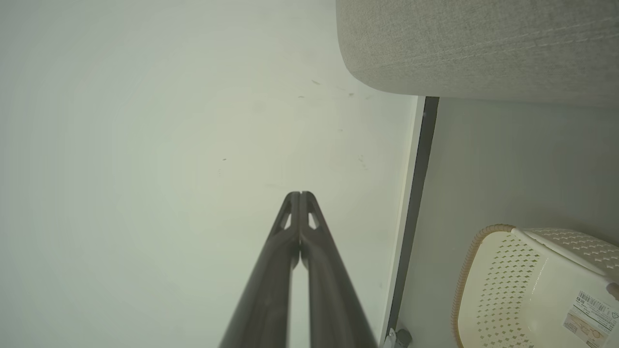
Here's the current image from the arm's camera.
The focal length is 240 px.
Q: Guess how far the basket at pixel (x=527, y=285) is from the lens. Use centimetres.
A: It's 41.8 centimetres away.
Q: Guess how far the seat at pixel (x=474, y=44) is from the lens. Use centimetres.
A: It's 15.8 centimetres away.
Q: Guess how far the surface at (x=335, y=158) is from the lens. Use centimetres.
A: It's 65.6 centimetres away.
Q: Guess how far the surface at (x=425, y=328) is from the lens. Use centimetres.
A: It's 77.0 centimetres away.
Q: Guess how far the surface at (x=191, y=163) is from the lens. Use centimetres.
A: It's 61.2 centimetres away.
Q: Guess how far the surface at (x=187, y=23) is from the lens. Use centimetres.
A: It's 48.8 centimetres away.
